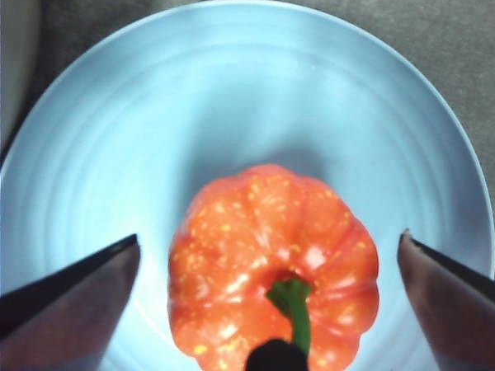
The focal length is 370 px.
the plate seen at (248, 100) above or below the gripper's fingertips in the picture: above
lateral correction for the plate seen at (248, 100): left
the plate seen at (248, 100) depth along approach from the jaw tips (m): 0.060
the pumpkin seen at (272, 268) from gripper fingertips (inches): 0.8
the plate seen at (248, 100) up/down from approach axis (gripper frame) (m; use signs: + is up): 0.041
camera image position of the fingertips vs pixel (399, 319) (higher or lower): higher
